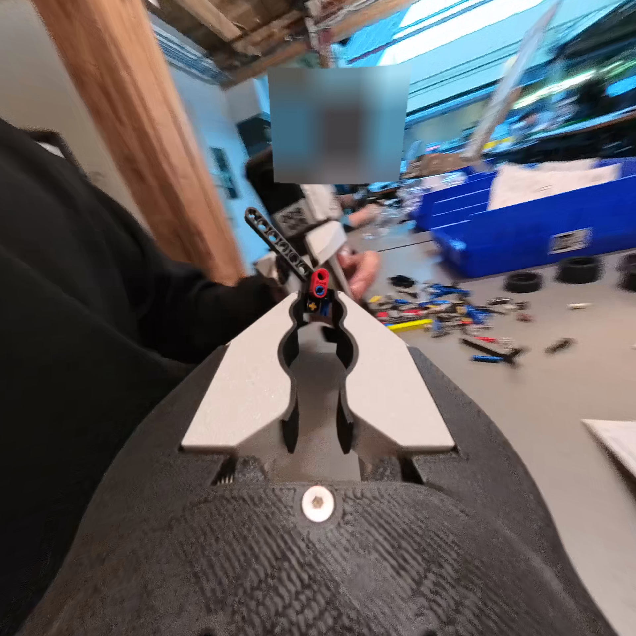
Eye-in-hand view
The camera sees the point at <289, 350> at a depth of 10.3 cm.
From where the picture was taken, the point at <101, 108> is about 66.5 cm away.
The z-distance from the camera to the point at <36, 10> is 59.7 cm.
